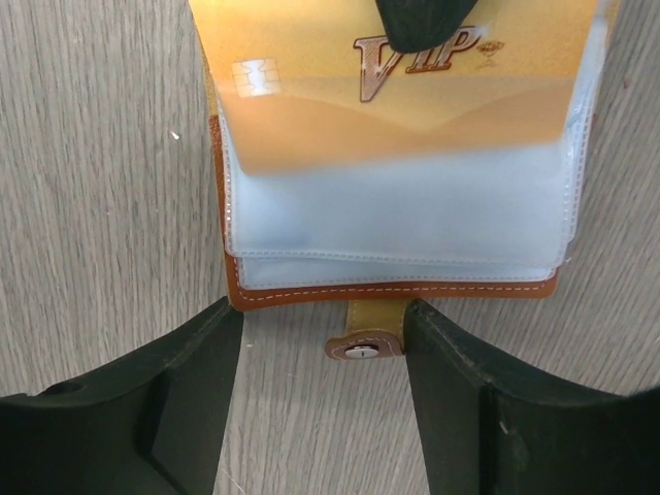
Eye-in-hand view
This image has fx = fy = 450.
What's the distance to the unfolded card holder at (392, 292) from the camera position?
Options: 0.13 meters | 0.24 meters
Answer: 0.13 meters
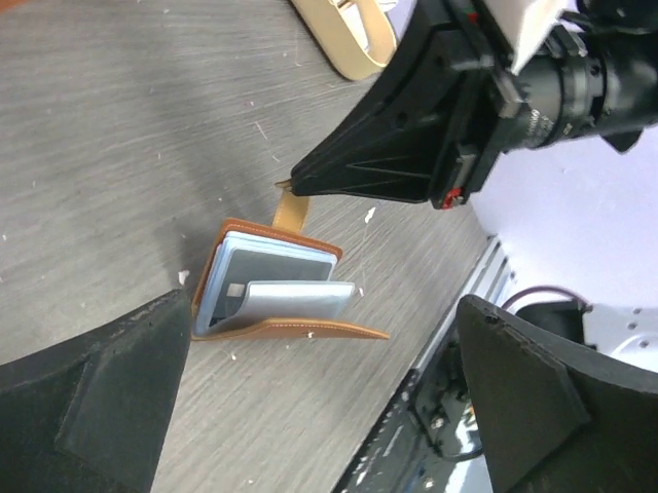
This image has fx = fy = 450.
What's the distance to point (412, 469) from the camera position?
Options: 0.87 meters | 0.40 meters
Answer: 0.40 meters
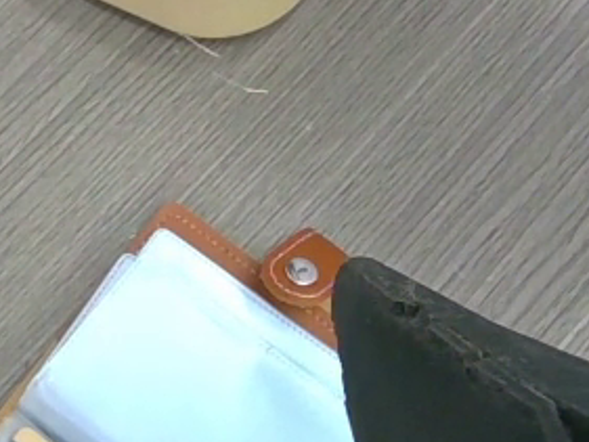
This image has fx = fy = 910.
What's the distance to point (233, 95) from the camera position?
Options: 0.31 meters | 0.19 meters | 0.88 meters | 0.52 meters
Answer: 0.31 meters
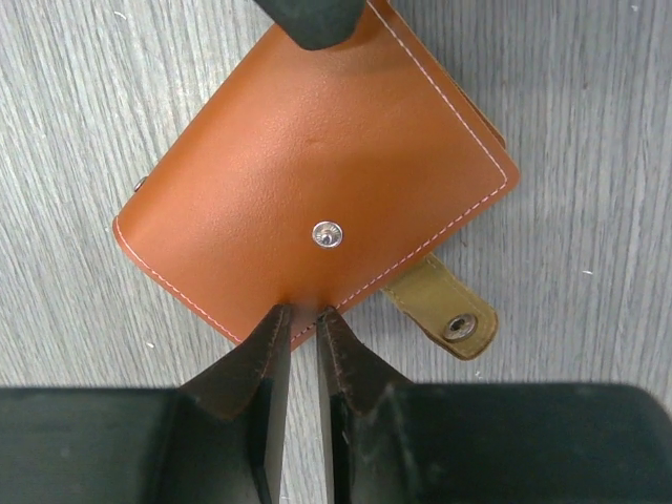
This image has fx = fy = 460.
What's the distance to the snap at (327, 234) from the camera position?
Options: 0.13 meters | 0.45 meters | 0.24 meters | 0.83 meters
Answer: 0.13 meters
